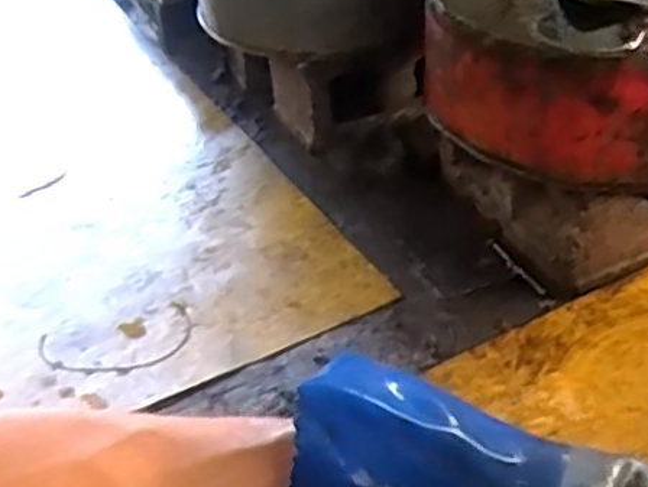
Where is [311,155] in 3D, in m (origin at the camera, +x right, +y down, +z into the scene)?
(-0.020, -0.152, 1.468)

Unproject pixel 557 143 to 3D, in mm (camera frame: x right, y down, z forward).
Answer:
(297, -127, 1056)

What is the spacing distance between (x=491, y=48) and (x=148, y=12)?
95.4 cm

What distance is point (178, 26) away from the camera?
1.642 m

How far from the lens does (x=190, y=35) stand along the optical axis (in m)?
1.628

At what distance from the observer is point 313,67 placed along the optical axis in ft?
4.653

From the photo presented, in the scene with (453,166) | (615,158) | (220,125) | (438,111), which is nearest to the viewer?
(615,158)

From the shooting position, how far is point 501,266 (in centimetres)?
122.8

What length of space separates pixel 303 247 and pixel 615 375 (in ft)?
1.635

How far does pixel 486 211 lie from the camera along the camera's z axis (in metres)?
1.319

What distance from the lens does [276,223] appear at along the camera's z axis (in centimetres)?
134.0

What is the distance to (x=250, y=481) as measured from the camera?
35.7 cm

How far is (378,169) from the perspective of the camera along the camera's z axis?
58.12 inches

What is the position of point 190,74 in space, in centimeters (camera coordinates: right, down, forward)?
(-25.0, -32.0, 163.6)

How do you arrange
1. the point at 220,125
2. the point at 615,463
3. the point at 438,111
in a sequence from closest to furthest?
the point at 615,463, the point at 438,111, the point at 220,125

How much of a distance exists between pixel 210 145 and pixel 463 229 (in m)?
0.505

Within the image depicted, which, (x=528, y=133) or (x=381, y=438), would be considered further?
(x=528, y=133)

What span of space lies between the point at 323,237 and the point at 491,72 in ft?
1.262

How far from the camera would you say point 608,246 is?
1167 millimetres

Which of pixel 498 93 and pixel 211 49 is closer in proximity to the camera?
pixel 498 93

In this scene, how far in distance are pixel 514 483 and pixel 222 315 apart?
2.899 ft

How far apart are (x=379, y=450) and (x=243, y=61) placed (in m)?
1.309

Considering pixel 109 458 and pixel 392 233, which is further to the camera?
pixel 392 233
